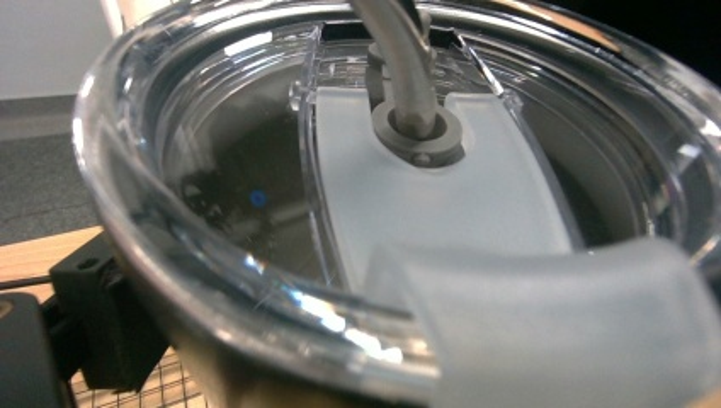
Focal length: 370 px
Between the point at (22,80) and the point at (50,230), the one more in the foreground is the point at (50,230).
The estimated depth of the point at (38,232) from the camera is 40.0 inches.
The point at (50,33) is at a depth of 48.0 inches.
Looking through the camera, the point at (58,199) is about 43.1 inches away.
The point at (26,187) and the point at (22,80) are 17.3 inches apart.
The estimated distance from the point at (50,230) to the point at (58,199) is 4.7 inches.
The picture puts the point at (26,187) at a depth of 43.7 inches.
